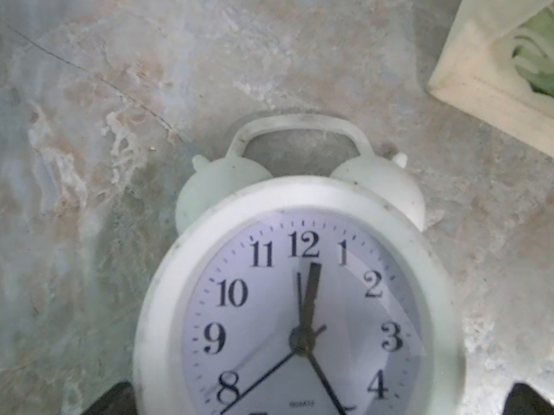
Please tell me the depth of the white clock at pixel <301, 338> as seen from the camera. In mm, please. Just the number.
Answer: 102
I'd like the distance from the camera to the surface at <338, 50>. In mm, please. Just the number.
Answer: 146
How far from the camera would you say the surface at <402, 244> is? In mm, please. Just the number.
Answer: 98
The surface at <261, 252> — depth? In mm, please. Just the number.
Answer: 104
